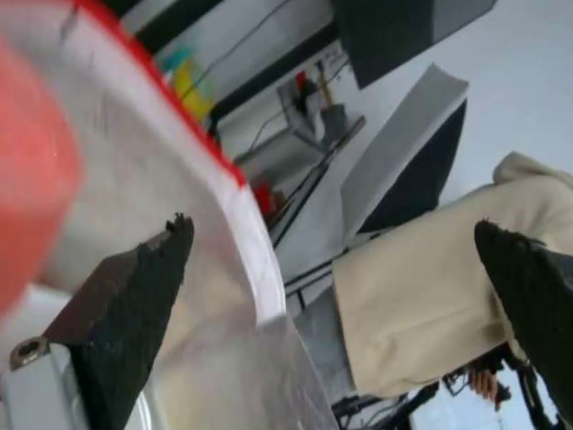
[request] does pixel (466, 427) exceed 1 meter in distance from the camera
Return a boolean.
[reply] True
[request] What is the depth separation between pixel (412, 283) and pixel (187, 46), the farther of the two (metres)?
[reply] Roughly 0.16 meters
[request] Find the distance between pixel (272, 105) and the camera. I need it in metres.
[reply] Roughly 1.72 meters
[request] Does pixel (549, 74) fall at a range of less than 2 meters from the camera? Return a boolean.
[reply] False
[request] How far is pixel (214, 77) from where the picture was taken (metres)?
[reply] Roughly 1.21 meters
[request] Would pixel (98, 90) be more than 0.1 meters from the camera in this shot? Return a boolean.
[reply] True
